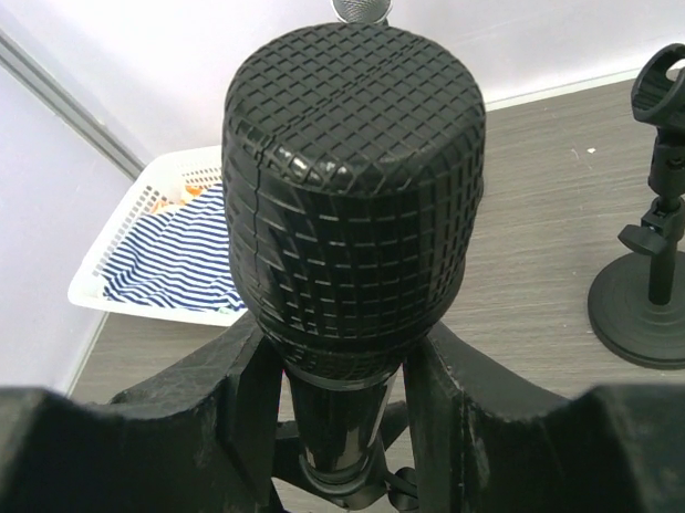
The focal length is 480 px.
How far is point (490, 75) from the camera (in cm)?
64.5
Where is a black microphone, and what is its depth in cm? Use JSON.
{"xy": [354, 119], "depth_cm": 7.1}
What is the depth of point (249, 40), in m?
0.66
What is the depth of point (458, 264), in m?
0.09
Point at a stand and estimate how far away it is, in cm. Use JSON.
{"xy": [664, 305], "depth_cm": 39.8}
